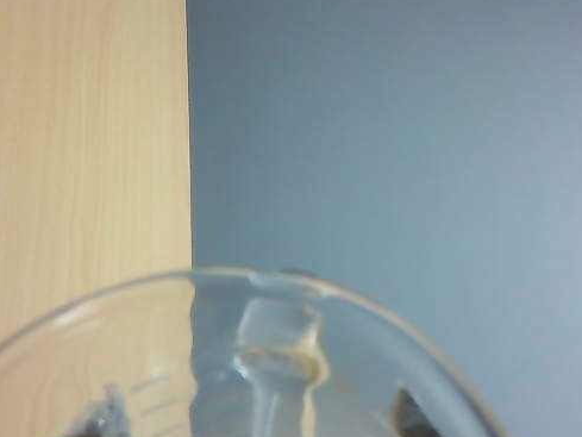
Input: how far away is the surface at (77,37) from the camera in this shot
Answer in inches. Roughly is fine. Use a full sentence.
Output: Measured from the camera, the surface at (77,37) is 21 in away.
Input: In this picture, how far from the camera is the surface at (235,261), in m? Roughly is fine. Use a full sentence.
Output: Along the camera's viewing axis, the surface at (235,261) is 1.81 m out.
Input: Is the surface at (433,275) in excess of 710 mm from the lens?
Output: yes
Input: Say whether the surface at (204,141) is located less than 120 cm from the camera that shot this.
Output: no
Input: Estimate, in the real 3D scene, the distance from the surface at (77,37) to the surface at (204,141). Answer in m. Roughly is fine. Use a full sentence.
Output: The distance separating the surface at (77,37) and the surface at (204,141) is roughly 1.56 m.
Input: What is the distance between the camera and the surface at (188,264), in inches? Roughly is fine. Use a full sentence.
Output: Measured from the camera, the surface at (188,264) is 26 in away.
